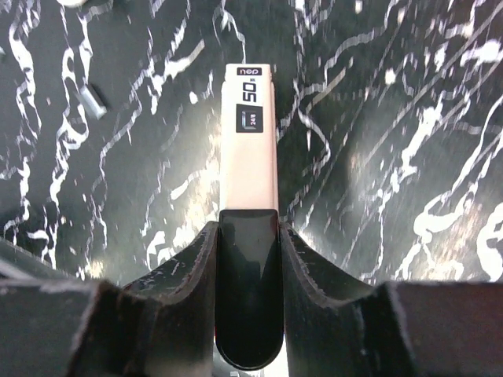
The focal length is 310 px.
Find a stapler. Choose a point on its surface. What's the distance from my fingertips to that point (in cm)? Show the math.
Where the fingertips would meet: pixel (250, 232), depth: about 14.9 cm
Stapler: pixel (251, 134), depth: about 14.5 cm
Ahead = object depth - fingertip depth = 14.5 - 14.9 = -0.4 cm
Right of the fingertips: about 0.0 cm
Down from the fingertips: about -4.6 cm
Total distance = sqrt(ahead^2 + right^2 + down^2) = sqrt((-0.4)^2 + 0.0^2 + (-4.6)^2) = 4.6 cm
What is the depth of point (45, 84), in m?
0.255
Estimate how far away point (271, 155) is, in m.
0.143
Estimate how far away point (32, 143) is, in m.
0.269
